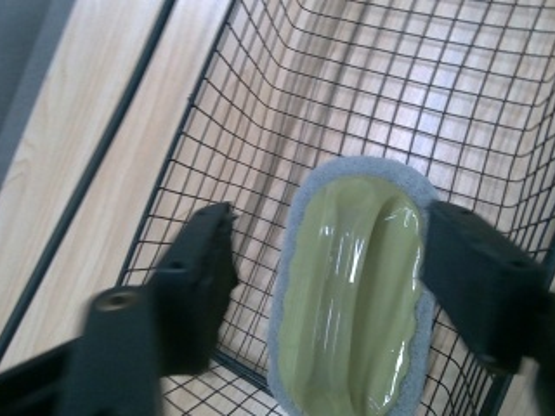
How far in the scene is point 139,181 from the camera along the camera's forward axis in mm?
267

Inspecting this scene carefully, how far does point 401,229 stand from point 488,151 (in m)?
0.07

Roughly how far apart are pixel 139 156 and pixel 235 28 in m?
0.11

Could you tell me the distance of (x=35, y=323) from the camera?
0.29m

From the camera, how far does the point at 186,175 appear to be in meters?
0.25

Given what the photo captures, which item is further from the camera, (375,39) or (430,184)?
(375,39)

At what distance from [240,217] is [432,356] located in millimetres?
133

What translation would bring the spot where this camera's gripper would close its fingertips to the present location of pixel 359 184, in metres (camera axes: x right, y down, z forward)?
(0.026, -0.018, 0.069)

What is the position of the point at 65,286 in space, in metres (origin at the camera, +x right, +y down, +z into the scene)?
(-0.158, 0.059, 0.283)

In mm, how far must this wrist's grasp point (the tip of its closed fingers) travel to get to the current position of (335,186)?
77

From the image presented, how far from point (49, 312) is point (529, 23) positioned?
1.191 feet

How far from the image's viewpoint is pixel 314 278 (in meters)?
0.17

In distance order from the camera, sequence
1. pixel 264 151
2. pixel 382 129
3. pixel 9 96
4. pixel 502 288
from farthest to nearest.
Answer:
pixel 9 96, pixel 264 151, pixel 382 129, pixel 502 288

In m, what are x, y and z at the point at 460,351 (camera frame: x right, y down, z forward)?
(0.090, 0.071, 0.181)

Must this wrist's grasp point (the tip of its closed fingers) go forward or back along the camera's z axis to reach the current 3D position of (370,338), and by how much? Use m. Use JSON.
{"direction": "forward", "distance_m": 0.052}

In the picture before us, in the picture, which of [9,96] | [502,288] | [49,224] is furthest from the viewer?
[9,96]

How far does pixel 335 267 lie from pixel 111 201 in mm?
184

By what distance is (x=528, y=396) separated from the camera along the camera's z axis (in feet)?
0.55

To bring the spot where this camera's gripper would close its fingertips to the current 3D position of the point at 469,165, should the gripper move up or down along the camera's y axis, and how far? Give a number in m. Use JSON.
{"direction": "up", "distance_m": 0.029}

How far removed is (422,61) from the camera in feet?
0.68

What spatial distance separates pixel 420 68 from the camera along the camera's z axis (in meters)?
0.21

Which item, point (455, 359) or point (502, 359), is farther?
point (455, 359)

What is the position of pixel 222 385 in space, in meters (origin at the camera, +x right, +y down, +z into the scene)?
(-0.032, 0.106, 0.225)

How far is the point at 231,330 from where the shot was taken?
227mm

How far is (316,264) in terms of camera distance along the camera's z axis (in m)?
0.17

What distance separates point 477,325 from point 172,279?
65 mm
